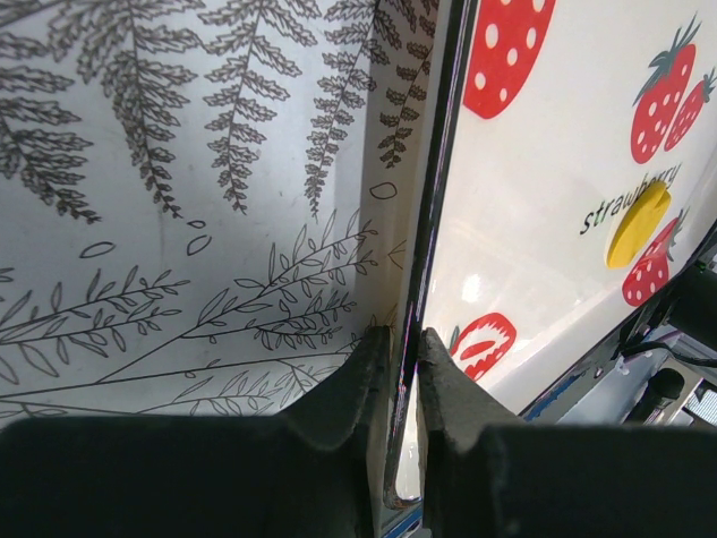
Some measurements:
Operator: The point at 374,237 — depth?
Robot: 0.126 meters from the camera.
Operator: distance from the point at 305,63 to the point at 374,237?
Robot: About 0.049 meters.
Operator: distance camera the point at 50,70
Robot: It's roughly 0.067 meters from the lens.
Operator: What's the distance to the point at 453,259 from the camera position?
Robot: It's about 0.148 meters away.
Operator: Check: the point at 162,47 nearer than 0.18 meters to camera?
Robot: yes
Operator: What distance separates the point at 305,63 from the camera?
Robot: Somewhere near 0.089 meters.
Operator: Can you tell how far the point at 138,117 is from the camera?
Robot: I'd say 0.076 meters.
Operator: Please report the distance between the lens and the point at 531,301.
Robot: Somewhere near 0.209 meters.
